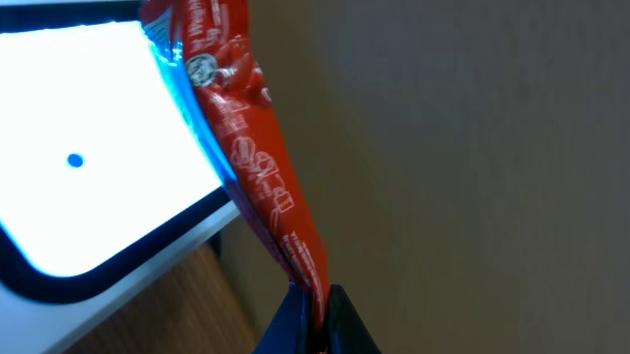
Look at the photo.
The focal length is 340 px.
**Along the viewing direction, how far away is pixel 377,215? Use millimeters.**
195 millimeters

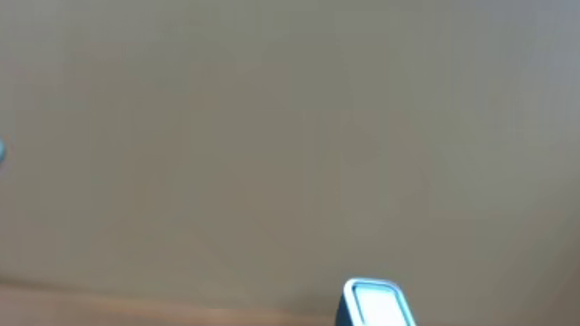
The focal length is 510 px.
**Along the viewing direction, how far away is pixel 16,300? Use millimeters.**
632 millimeters

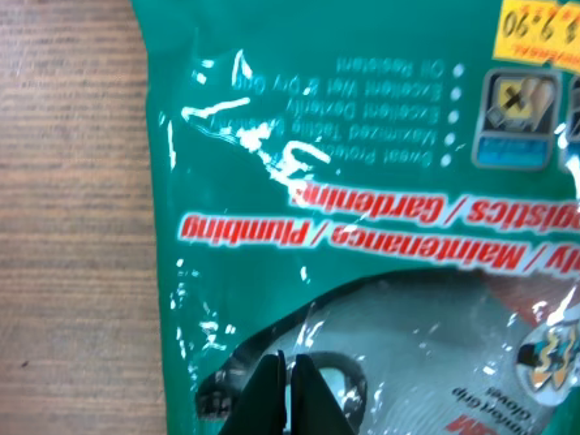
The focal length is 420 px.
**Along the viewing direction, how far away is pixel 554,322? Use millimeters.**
104 millimeters

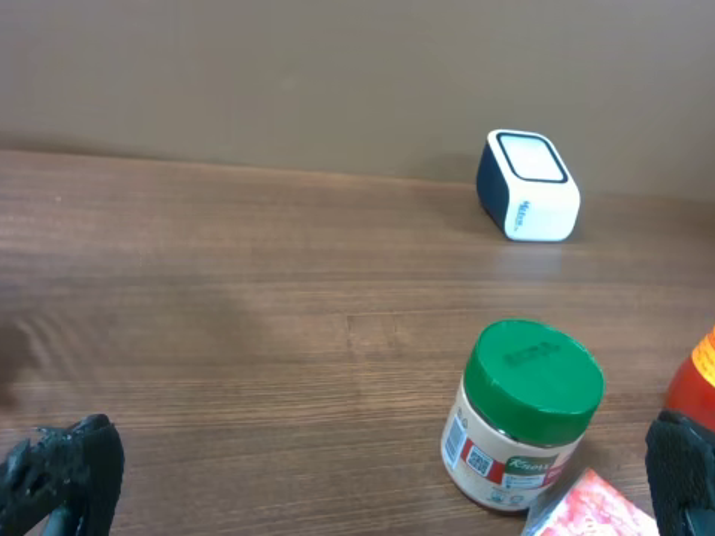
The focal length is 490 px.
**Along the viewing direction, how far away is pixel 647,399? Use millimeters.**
341 millimeters

